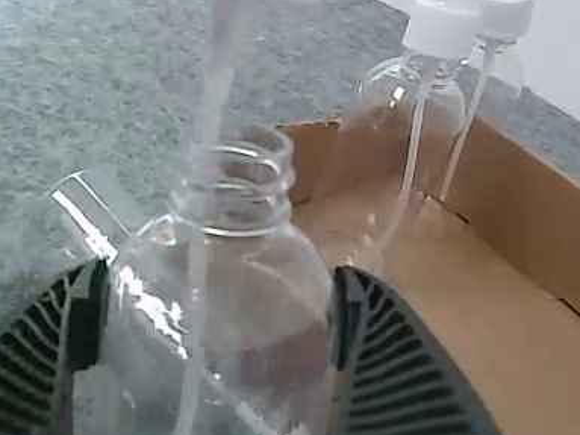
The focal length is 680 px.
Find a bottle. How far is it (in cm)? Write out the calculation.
Pixel: (215, 406)
Edge pixels: (107, 314), (329, 317)
Apparent size = √((329 - 107)² + (317 - 314)²) = 222 px
Real size ≈ 4.1 cm
Distance = focal length × real size / apparent size = 680 × 4.1 / 222 = 12.6 cm
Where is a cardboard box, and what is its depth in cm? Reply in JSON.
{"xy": [515, 258], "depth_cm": 33.2}
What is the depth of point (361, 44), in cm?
53.4
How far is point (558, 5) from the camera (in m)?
0.49
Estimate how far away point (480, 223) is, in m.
0.34
